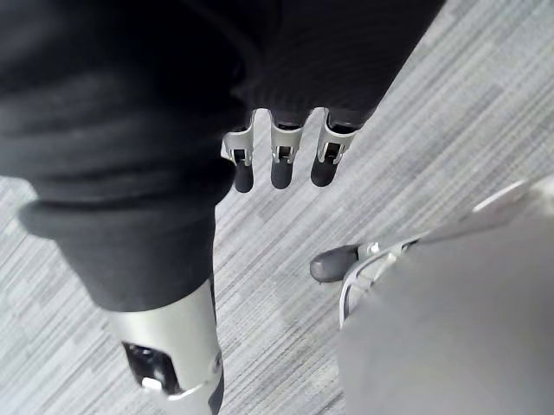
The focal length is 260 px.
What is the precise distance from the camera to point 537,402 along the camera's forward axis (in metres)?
0.096

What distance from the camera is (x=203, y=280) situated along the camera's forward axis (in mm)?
66

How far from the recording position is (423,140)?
1.726ft

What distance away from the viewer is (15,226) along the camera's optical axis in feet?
2.881

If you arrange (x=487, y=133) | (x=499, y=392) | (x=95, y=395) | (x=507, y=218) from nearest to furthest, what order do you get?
(x=499, y=392), (x=507, y=218), (x=487, y=133), (x=95, y=395)

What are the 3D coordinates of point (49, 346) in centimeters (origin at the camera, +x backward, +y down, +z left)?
(-74.8, 36.6, 63.3)

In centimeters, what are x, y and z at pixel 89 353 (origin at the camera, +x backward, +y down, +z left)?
(-69.9, 35.9, 48.2)

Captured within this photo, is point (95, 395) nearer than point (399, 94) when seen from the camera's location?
No

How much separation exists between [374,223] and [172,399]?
522 millimetres

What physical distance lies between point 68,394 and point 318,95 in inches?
38.61

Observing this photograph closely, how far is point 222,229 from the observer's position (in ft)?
2.082

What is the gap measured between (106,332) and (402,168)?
0.824 metres

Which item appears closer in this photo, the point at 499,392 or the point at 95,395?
the point at 499,392

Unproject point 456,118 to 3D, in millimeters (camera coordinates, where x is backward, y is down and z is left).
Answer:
(-514, -200, -368)

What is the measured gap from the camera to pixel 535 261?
0.134 meters

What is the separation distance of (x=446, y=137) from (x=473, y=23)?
251mm

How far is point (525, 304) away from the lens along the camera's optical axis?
120mm

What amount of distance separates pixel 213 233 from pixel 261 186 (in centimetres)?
55.3

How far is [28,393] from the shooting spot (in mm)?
750

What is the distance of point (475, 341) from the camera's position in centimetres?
12.6

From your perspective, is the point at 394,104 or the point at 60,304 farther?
the point at 60,304

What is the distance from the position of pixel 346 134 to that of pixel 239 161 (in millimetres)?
61

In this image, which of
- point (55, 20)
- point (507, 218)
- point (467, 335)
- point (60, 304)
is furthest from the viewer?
point (60, 304)
